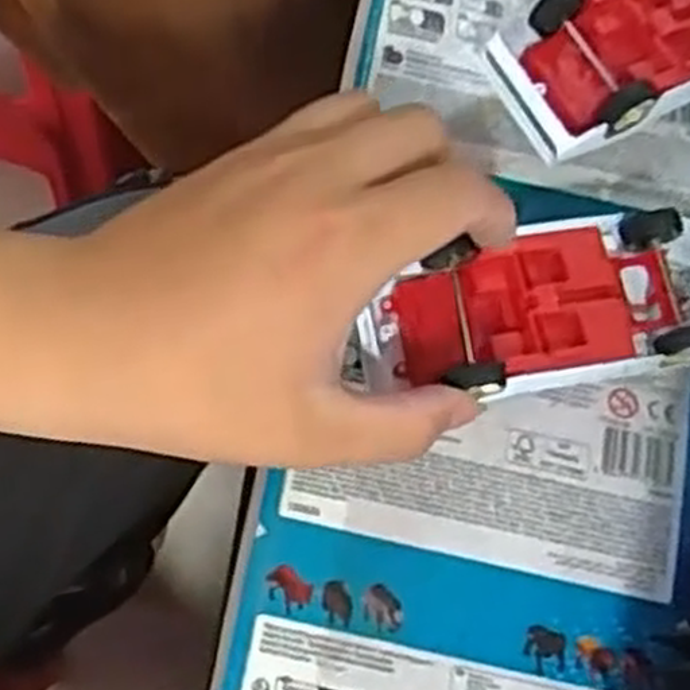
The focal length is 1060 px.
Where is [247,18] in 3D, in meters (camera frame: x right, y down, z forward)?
(-0.063, -0.206, 0.676)

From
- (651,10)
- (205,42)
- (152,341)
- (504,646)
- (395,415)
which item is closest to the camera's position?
(152,341)

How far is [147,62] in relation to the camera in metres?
0.710

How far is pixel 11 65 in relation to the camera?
112.1cm

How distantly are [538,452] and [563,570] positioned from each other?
0.041 meters

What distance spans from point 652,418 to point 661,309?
0.038 m

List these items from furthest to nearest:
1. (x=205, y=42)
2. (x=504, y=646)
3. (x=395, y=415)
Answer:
1. (x=205, y=42)
2. (x=504, y=646)
3. (x=395, y=415)

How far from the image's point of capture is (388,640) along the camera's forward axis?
345 millimetres

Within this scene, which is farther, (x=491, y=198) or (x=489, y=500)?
(x=489, y=500)

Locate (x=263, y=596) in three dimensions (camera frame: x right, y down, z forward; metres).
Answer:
(-0.027, 0.082, 0.344)

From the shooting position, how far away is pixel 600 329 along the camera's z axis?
0.359m

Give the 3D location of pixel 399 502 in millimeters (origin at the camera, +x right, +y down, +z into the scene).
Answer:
(18, 53, 361)

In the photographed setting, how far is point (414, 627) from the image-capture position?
34.8 centimetres

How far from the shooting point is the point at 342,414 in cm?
30.4

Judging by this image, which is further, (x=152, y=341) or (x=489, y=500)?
(x=489, y=500)

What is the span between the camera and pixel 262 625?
0.341m

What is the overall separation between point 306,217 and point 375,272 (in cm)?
2.5

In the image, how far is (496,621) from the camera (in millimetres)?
353

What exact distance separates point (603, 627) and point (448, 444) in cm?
7.8

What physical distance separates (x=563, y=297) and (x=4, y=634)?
1.099 ft

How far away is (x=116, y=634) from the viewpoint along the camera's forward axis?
101.7 centimetres

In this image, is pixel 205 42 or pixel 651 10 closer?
pixel 651 10
